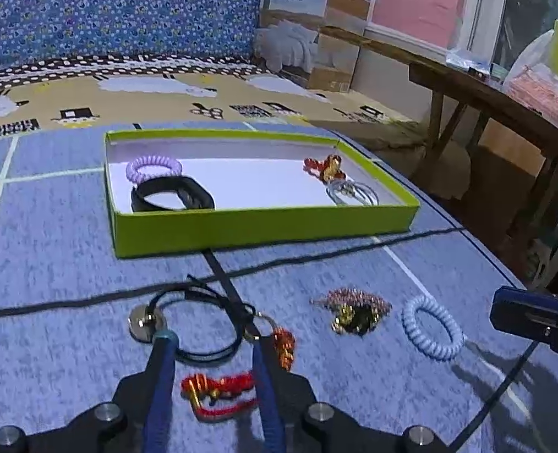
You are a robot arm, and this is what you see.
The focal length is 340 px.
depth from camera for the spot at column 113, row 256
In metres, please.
0.20 m

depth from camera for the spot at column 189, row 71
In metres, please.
1.15 m

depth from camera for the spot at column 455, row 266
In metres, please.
0.31 m

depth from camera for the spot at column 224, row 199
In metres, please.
0.29 m

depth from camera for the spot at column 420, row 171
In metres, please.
0.91 m

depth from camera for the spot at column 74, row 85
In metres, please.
0.79 m

